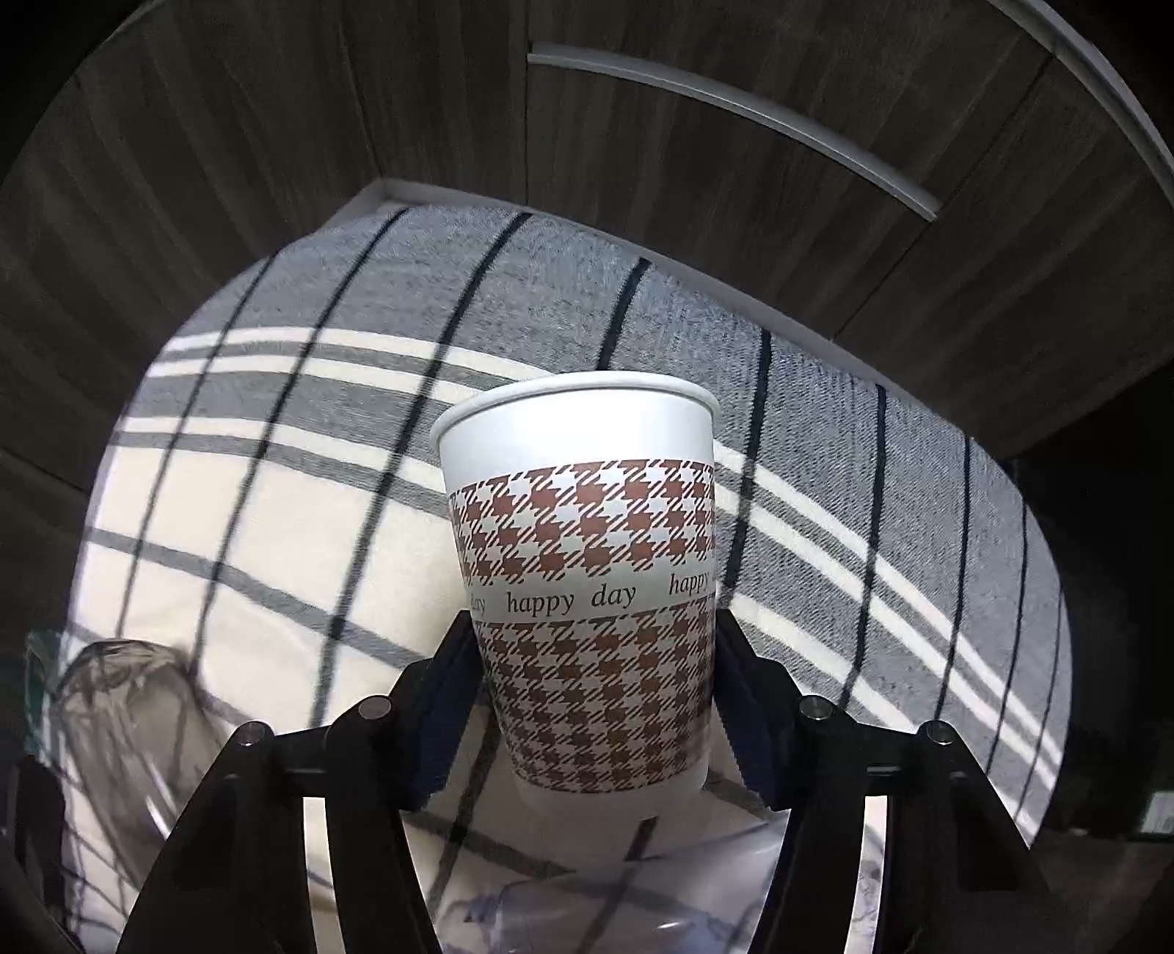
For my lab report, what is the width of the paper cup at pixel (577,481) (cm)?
approximately 5.4 cm

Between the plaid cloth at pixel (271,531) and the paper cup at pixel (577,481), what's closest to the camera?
the paper cup

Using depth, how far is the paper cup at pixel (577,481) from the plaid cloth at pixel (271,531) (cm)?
approximately 13.1 cm

